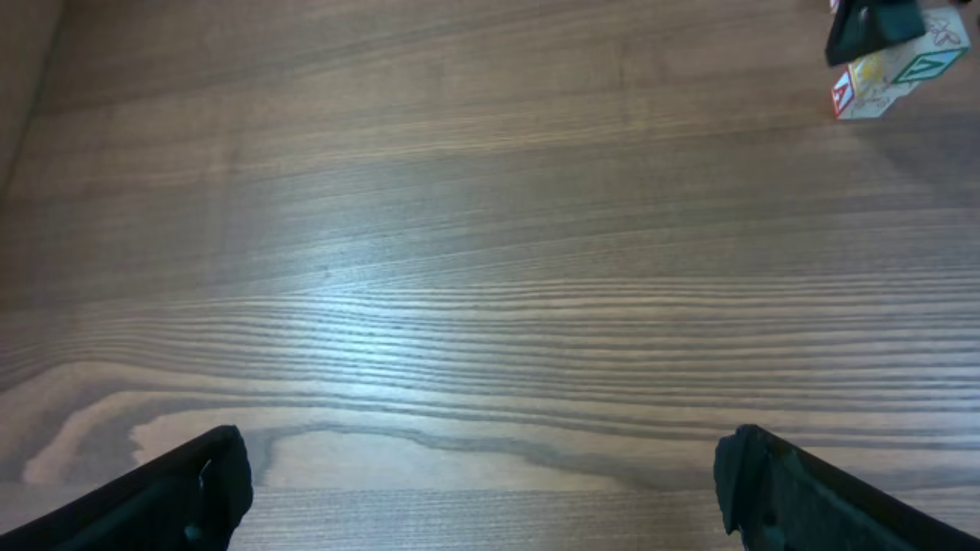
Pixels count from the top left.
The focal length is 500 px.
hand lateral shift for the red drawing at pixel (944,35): Right: 28 centimeters
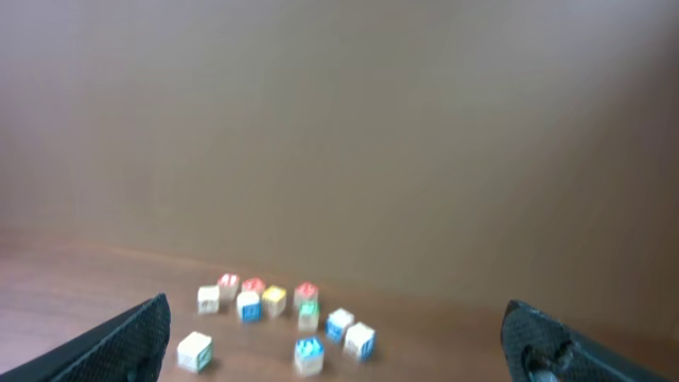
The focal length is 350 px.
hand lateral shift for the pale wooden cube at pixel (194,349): Left: 18 centimeters
